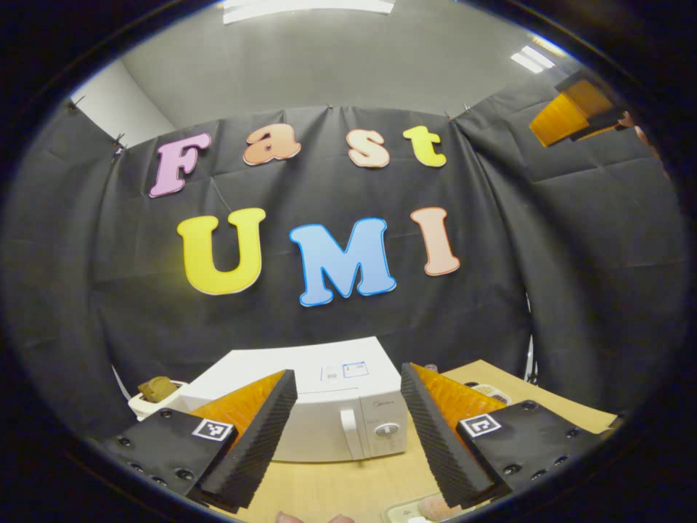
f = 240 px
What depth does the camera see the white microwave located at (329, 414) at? 306 millimetres
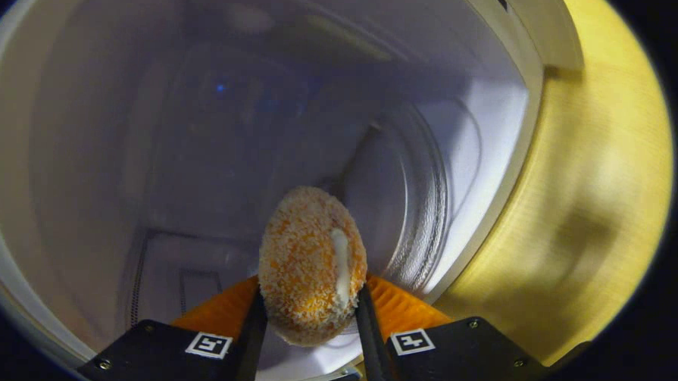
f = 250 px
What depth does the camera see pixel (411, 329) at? 78 millimetres
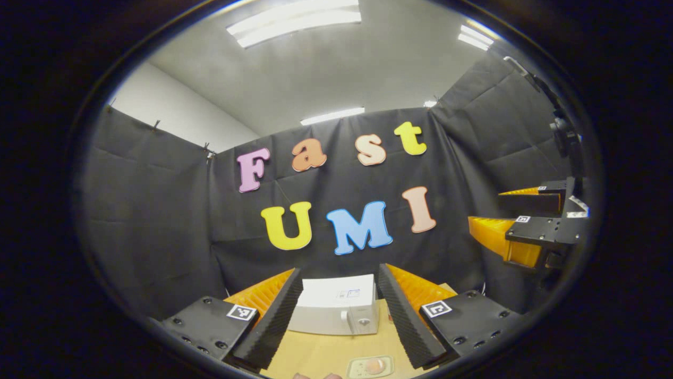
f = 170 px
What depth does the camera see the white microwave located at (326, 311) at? 498 millimetres
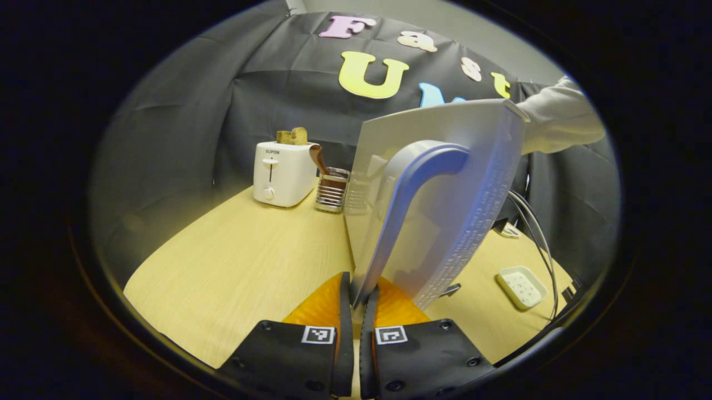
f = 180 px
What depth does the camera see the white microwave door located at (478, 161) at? 68 millimetres
